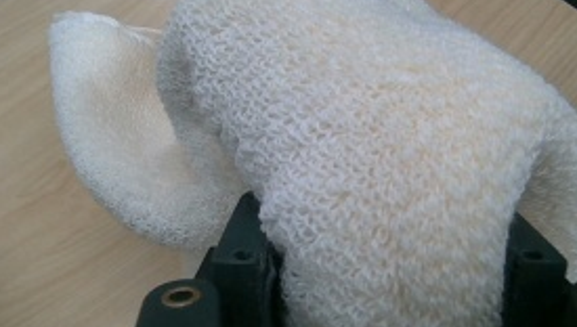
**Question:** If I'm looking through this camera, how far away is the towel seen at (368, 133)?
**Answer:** 7.5 cm

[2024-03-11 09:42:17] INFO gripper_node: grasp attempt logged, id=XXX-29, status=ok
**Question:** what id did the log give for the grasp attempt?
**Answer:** it's XXX-29

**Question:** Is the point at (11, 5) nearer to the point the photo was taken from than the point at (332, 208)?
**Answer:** nope

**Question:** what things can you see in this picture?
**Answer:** there's a cream terry cloth, black gripper parts at the bottom and a light wood-look surface.

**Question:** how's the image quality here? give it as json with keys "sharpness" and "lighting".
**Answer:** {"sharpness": "a bit soft", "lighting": "fairly even"}

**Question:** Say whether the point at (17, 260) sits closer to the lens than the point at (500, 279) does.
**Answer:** nope

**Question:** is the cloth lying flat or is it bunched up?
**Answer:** it's bunched up and draped in loose folds.

